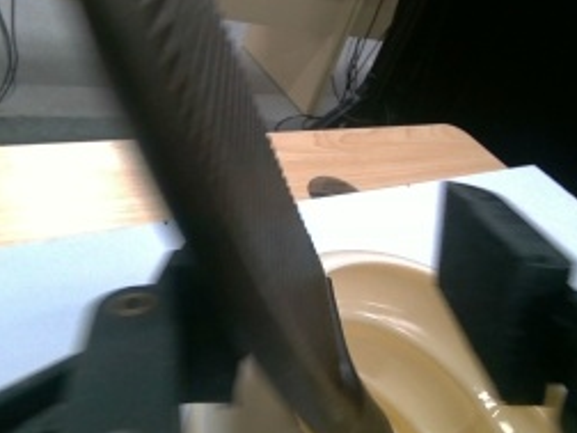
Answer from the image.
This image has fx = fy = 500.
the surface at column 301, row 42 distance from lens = 184.7 cm
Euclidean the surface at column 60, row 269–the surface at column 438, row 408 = 17.3 cm
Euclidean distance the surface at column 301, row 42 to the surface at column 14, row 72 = 96.4 cm
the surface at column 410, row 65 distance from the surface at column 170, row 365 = 140.9 cm
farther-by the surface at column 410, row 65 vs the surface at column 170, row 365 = 129.4 cm
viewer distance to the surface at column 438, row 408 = 16.1 cm
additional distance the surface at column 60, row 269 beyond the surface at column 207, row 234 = 17.1 cm
